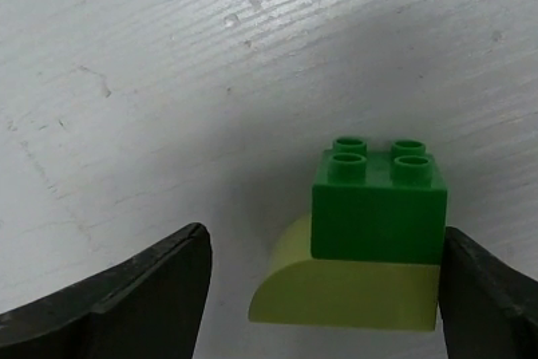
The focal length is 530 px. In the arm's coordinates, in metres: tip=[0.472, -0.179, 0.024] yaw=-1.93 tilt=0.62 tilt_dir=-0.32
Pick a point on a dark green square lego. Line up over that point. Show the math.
Dark green square lego: pixel (380, 201)
Spot straight below the gripper: (320, 238)
Offset right in the image ≈ 0.015 m
Offset up in the image ≈ 0.019 m
Image right, in the arm's axes = (cos(yaw), sin(yaw)) = (cos(-1.93), sin(-1.93)) = (-0.352, -0.936)
Image up, in the arm's axes = (-sin(yaw), cos(yaw)) = (0.936, -0.352)
Move = offset right × image right + offset up × image up = 0.015 × (-0.352, -0.936) + 0.019 × (0.936, -0.352) = (0.013, -0.021) m
Target = tip + move = (0.472, -0.179) + (0.013, -0.021) = (0.485, -0.200) m
Length of the move = √(0.013² + (-0.021)²) = 0.025 m
Already lined up (within 0.02 m)? 0.025 ≥ 0.02, so no
